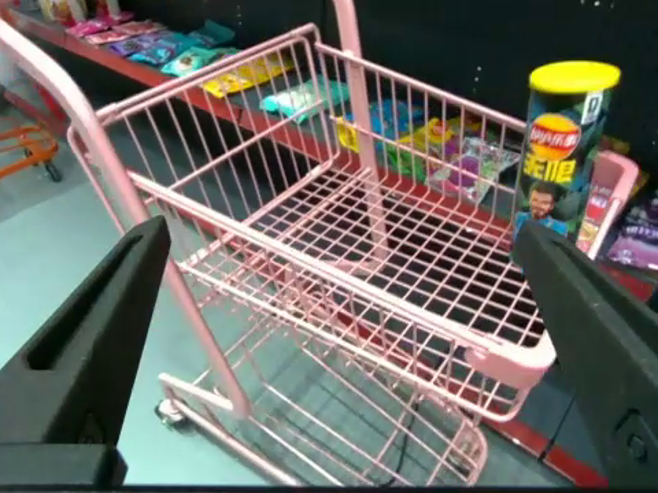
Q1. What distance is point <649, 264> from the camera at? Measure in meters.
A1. 0.621

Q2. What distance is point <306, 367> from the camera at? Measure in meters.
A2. 1.030

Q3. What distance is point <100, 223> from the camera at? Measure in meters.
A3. 1.494

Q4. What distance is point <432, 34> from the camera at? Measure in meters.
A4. 0.924

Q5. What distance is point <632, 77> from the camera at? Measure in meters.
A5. 0.761

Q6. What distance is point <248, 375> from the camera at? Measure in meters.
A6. 1.025

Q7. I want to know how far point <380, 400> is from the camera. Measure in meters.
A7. 0.969

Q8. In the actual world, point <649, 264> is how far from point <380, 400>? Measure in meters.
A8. 0.567

